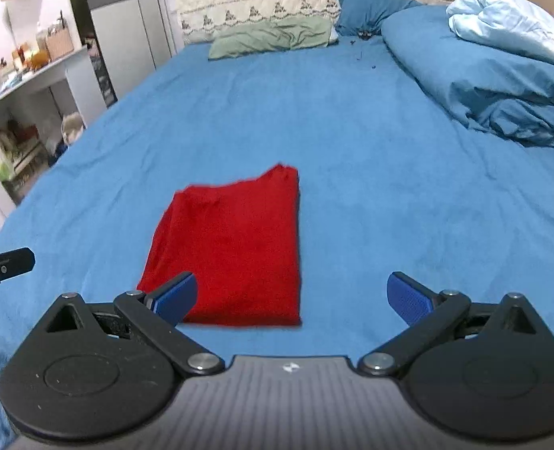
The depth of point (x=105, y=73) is 117.3 centimetres.
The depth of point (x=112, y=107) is 99.8 centimetres.
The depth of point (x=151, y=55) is 157.0 centimetres.
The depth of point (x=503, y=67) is 48.8 centimetres.
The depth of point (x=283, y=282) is 35.9 centimetres.
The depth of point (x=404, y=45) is 84.3 centimetres.
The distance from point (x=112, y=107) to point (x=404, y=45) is 114.3 centimetres.
